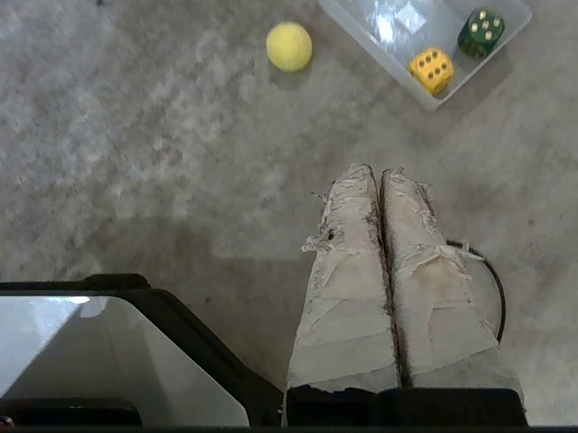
Does the camera see point (187, 26) from a shorter distance than point (513, 188)? Write 1 for yes and 0 for no.
=> 0
Does the camera see point (29, 205) from a shorter distance than point (460, 148)? Write 1 for yes and 0 for no.
=> 0
Can you measure point (187, 26) to point (215, 160)? Measure in cm.
=> 21.7 cm
Tell me how far it is between point (29, 205) and point (460, 148). Measure in cm.
=> 65.4 cm
Depth estimate for point (292, 90), please. Measure in cm.
=> 64.8 cm
Tell me the distance from the viewpoint to point (215, 160). Measure in cm.
=> 66.2 cm
Please give distance of point (292, 90) from point (221, 56). Measure in cm.
=> 12.4 cm
What's the depth of point (221, 56) in this frame? Measure in cm.
=> 67.1 cm
